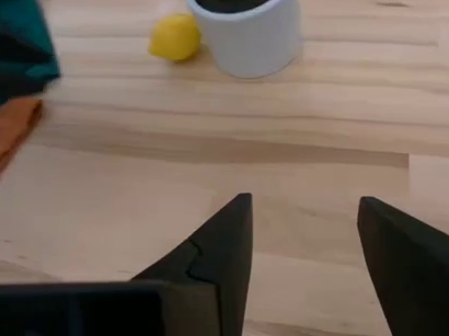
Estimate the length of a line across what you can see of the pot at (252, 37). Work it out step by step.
True span ≈ 8.7 cm
Opposite edges: (200, 30), (298, 3)
Span in pixels = √((298 - 200)² + (30 - 3)²) = 102 px
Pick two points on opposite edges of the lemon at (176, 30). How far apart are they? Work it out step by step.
True span ≈ 4.4 cm
Opposite edges: (171, 59), (180, 14)
Span in pixels = √((180 - 171)² + (59 - 14)²) = 46 px
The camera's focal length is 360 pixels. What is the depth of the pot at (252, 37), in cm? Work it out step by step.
Distance from the camera = focal length × true span / span in pixels = 360 × 8.7 / 102 = 30.7 cm
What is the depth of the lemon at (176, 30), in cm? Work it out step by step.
Distance from the camera = focal length × true span / span in pixels = 360 × 4.4 / 46 = 34.4 cm
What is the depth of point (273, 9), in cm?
28.0
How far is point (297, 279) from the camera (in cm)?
25.3
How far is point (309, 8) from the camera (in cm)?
37.2
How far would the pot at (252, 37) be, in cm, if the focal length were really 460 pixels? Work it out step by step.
Distance from the camera = focal length × true span / span in pixels = 460 × 8.7 / 102 = 39.2 cm
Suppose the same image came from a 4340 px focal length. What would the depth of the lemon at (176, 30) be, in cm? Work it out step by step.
Distance from the camera = focal length × true span / span in pixels = 4340 × 4.4 / 46 = 415.1 cm
